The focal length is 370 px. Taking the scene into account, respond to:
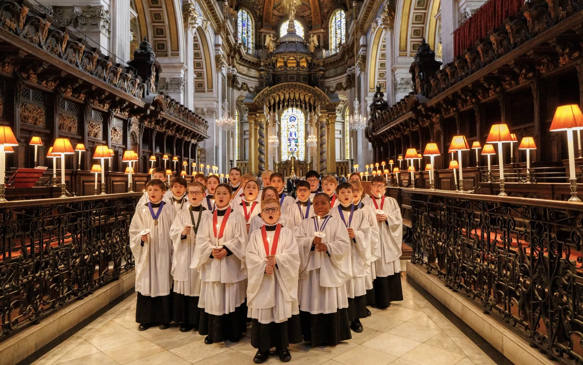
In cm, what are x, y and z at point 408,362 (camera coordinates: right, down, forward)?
(113, 172, 356)

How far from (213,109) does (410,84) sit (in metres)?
13.7

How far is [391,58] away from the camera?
833 inches

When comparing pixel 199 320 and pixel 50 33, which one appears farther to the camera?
pixel 50 33

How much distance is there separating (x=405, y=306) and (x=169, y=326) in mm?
3178

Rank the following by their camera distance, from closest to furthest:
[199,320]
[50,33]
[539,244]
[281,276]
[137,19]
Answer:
[539,244], [281,276], [199,320], [50,33], [137,19]

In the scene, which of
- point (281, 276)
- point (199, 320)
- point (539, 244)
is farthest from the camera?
point (199, 320)

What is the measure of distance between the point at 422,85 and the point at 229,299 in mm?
12667

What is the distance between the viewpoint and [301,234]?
3990mm

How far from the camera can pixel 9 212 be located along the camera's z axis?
353cm

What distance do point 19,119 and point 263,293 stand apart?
7.67 m

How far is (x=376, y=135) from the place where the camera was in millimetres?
22000

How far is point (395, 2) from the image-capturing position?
66.1 feet

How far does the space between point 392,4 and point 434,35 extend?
2.89 meters

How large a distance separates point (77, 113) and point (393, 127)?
13.6m

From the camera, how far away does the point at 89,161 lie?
11.0m

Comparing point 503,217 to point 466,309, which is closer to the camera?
point 503,217

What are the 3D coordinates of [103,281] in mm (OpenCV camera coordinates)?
(-2753, 1449, 5438)

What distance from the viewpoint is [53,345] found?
13.0 ft

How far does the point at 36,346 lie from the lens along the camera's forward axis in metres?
3.74

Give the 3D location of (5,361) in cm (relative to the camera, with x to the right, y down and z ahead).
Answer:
(-256, 160, 332)

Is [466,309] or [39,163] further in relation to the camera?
[39,163]

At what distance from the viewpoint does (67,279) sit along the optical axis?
177 inches
